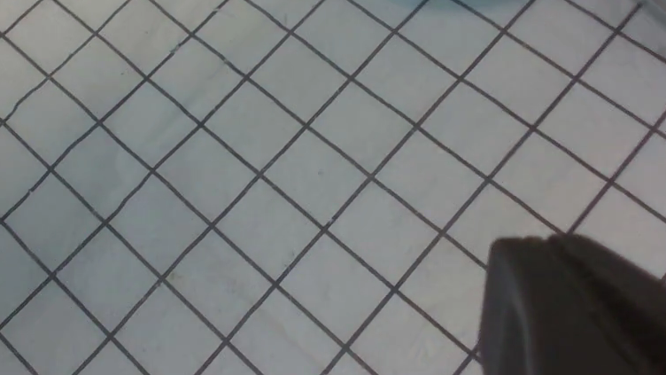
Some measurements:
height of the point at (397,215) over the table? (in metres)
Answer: roughly 0.000 meters
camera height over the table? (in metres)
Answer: roughly 0.437 meters
